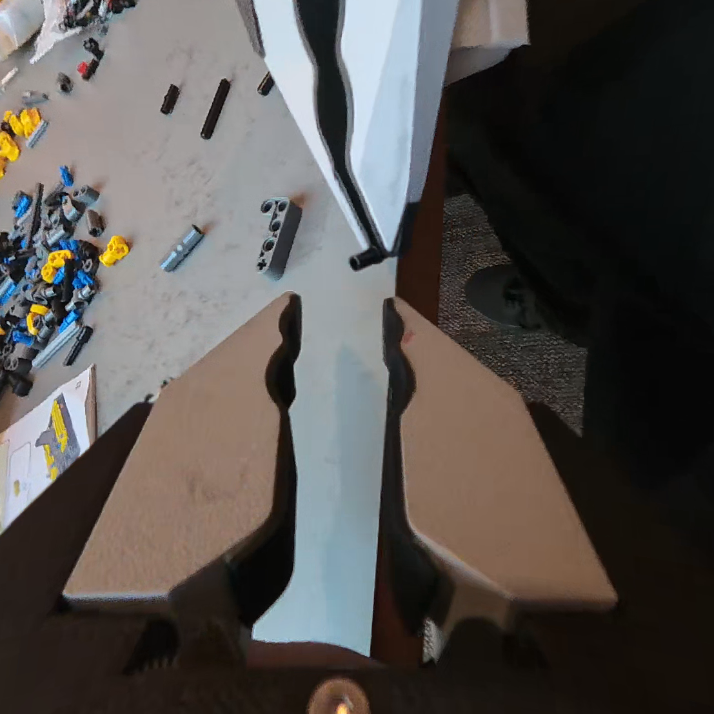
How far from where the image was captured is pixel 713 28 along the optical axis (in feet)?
0.71

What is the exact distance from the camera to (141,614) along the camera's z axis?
0.06 m

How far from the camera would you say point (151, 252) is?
0.823 feet

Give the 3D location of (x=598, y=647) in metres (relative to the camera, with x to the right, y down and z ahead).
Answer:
(0.027, 0.033, 0.060)

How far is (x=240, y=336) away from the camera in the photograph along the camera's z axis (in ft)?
0.37

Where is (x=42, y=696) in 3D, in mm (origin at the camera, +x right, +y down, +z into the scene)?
(-33, 36, 54)

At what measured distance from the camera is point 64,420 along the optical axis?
0.25 metres

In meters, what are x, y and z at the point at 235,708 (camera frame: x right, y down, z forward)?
(-0.012, 0.034, 0.050)

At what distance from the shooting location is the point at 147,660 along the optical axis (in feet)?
0.20

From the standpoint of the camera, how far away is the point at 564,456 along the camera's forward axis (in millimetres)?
85

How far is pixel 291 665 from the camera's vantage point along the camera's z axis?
128 millimetres

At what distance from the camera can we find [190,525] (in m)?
0.07
